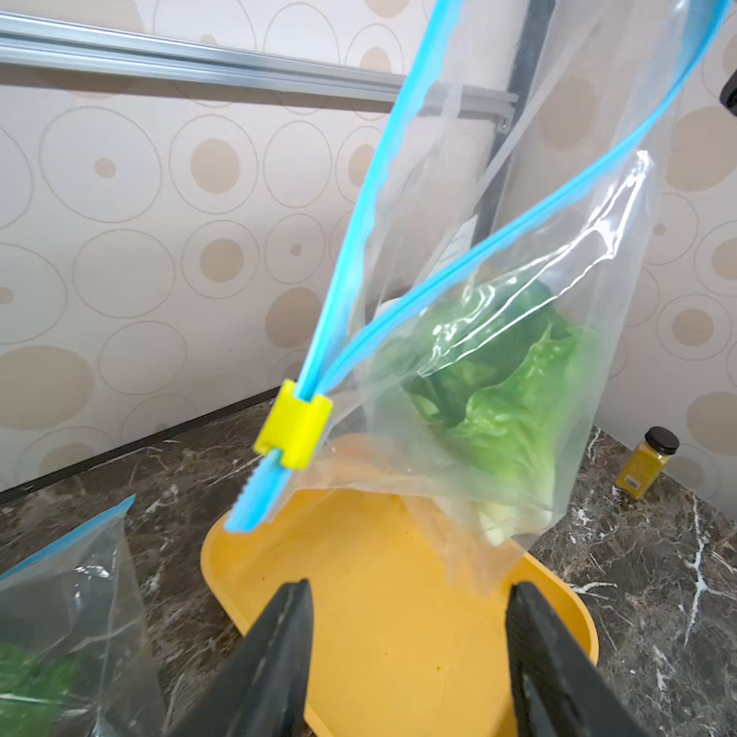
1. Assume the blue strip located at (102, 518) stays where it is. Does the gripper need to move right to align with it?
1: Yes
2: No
2
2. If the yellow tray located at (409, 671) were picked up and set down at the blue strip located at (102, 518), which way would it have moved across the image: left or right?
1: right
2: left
2
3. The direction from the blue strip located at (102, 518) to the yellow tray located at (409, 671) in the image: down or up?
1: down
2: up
1
